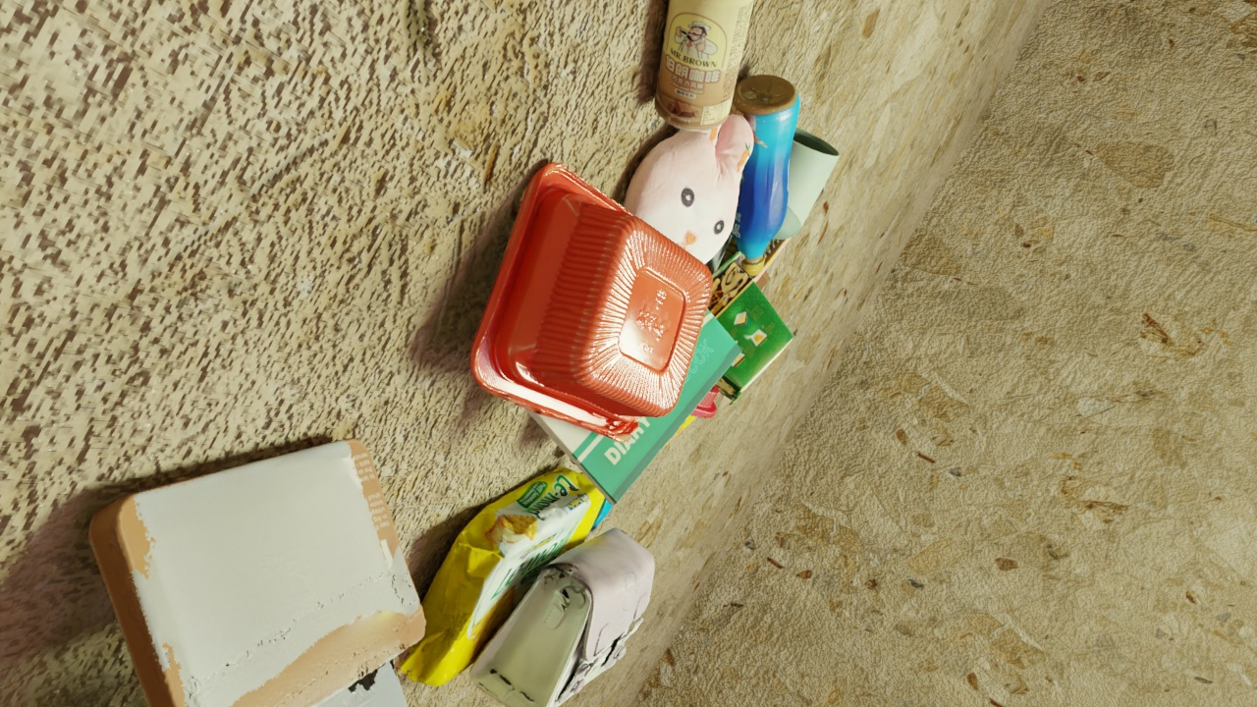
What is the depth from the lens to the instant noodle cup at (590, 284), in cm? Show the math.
Edges: (603, 193), (529, 409)
Real size parallel to the image plane ≈ 16.2 cm
Size in pixels = √((603 − 529)² + (409 − 193)²) = 228 px
Focal length ≈ 900 px
Depth = focal length × real size / size in pixels = 900 × 16.2 / 228 = 63.9 cm
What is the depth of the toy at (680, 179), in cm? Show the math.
Edges: (744, 117), (662, 234)
Real size parallel to the image plane ≈ 12.1 cm
Size in pixels = √((744 − 662)² + (234 − 117)²) = 143 px
Depth = focal length × real size / size in pixels = 900 × 12.1 / 143 = 76.2 cm
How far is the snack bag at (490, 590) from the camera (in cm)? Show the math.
Edges: (581, 472), (399, 672)
Real size parallel to the image plane ≈ 25.7 cm
Size in pixels = √((581 − 399)² + (672 − 472)²) = 270 px
Depth = focal length × real size / size in pixels = 900 × 25.7 / 270 = 85.7 cm
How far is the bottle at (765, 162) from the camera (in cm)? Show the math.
Edges: (758, 74), (758, 273)
Real size parallel to the image plane ≈ 19.6 cm
Size in pixels = 273 − 74 = 199 px
Depth = focal length × real size / size in pixels = 900 × 19.6 / 199 = 88.6 cm
